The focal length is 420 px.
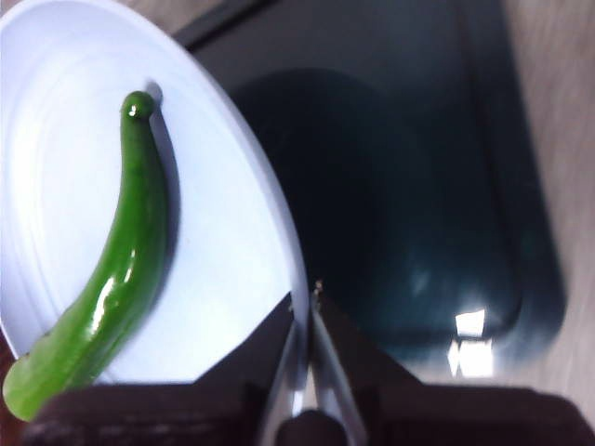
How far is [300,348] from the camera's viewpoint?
4.46 inches

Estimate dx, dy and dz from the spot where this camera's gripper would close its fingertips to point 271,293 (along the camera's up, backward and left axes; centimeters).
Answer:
(0.5, -1.9, 1.3)

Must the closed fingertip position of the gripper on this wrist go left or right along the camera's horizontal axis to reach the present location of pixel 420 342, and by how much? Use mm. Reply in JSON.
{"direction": "right", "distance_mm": 44}

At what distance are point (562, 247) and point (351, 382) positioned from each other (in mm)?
95

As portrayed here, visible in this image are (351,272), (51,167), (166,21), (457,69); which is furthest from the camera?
(166,21)

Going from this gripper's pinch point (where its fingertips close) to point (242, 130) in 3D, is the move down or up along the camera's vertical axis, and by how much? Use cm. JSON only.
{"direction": "up", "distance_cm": 5.4}

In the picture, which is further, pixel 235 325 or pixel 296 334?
pixel 235 325

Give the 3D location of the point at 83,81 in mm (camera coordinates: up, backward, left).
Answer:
(56, -167, 88)

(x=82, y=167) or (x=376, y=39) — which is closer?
(x=376, y=39)

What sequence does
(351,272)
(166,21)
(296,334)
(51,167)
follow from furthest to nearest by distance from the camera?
(166,21) → (51,167) → (351,272) → (296,334)

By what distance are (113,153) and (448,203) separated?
0.441 feet

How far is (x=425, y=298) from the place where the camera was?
0.525 feet

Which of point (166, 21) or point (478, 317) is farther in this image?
point (166, 21)

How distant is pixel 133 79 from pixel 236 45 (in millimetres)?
60

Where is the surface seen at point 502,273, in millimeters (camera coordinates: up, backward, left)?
(-18, -144, -68)

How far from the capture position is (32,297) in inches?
8.48

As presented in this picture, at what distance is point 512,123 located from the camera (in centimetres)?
13.7

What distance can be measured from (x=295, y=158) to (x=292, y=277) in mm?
83

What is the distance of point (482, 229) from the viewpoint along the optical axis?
0.15 metres

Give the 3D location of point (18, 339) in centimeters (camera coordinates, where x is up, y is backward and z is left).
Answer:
(-5.8, -20.6, 14.1)

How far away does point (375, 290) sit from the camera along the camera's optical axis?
0.17 m

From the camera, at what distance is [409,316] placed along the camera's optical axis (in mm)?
164

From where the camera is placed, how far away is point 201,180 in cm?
15.1

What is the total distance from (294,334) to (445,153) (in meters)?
0.09

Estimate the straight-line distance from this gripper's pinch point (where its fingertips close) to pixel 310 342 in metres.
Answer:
0.006

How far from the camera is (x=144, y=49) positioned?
5.57 inches

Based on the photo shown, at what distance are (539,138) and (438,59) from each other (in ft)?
0.14
